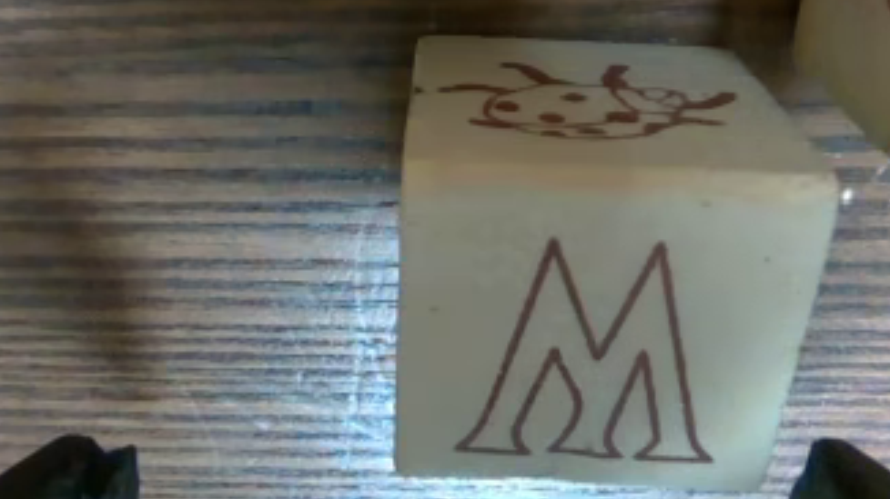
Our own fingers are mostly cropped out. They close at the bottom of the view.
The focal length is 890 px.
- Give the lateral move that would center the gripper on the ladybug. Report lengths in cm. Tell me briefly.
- 1.5 cm right, more or less.
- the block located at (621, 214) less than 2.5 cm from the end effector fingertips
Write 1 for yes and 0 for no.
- 0
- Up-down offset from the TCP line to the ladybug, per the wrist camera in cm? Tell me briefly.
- Go 4.6 cm up.
